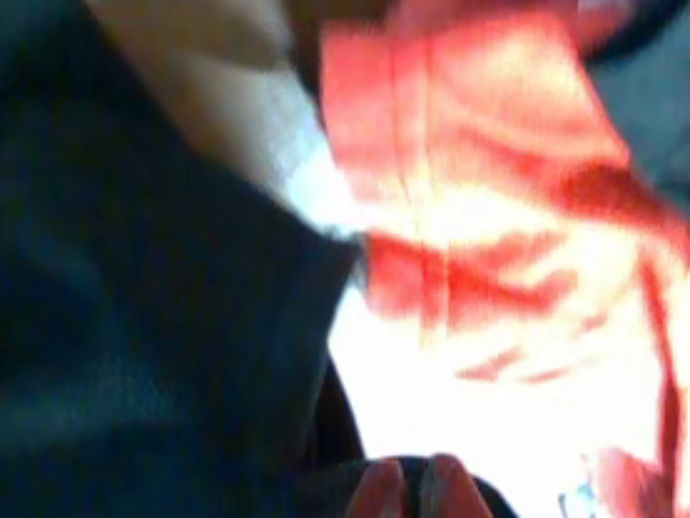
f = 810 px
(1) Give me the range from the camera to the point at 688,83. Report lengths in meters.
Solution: 0.134 m
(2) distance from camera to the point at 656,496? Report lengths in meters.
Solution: 0.226 m
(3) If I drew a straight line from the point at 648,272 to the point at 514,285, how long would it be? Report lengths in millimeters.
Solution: 28 mm
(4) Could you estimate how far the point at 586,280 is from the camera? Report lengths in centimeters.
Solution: 17.1 cm
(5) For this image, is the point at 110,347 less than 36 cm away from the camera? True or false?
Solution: True
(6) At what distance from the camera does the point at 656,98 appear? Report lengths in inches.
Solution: 5.3 in
